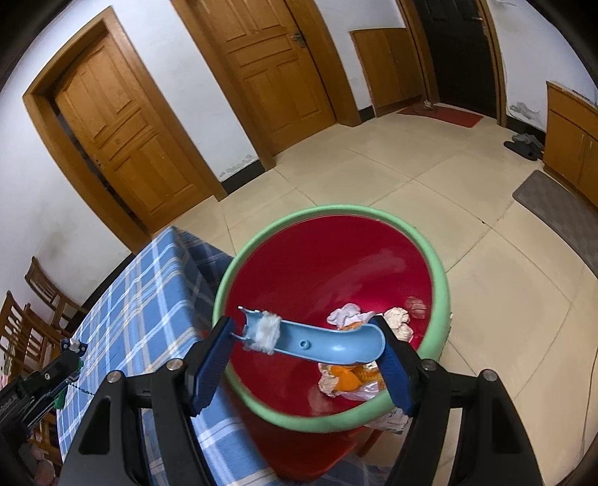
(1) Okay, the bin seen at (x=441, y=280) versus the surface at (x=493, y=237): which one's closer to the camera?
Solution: the bin seen at (x=441, y=280)
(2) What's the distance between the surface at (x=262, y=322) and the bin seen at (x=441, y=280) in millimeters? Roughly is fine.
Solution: around 136 mm
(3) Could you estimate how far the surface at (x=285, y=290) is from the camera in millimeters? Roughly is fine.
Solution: around 345 mm
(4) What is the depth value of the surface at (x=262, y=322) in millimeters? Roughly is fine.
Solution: around 112 mm
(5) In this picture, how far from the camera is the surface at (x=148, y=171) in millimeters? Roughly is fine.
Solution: around 1529 mm
